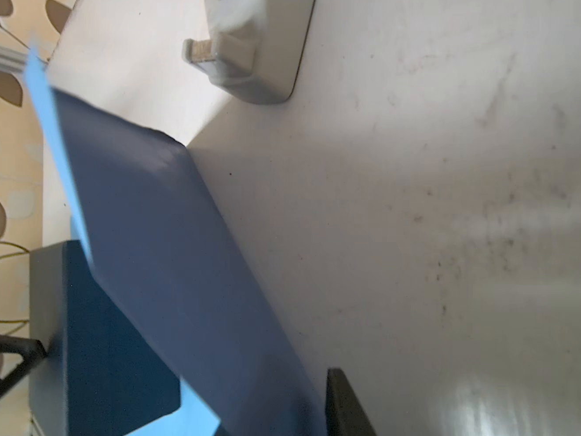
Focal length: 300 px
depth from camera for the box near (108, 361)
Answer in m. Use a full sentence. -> From the viewpoint of this photo, the box near (108, 361) is 0.185 meters away.
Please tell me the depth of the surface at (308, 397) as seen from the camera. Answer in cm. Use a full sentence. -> Relative to the camera, the surface at (308, 397) sits at a depth of 13.4 centimeters.
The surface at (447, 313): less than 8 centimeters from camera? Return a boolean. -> False
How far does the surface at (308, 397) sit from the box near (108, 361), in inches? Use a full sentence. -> As the crow flies, the box near (108, 361) to the surface at (308, 397) is 5.3 inches.
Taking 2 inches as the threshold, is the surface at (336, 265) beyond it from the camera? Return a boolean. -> True
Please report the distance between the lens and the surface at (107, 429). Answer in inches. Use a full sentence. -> The estimated depth of the surface at (107, 429) from the camera is 7.1 inches.
